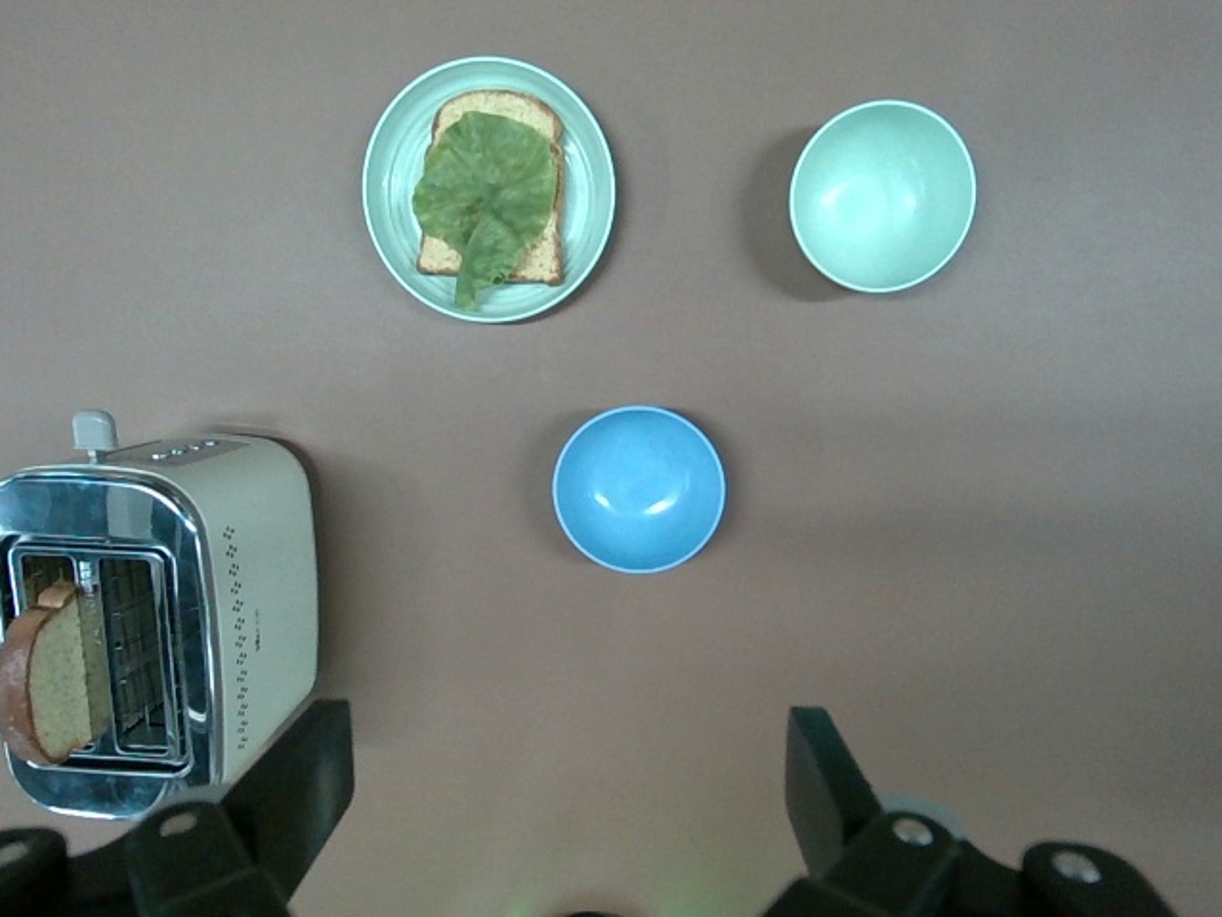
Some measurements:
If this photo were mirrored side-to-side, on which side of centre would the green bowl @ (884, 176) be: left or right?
left
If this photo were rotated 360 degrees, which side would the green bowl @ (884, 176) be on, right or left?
right
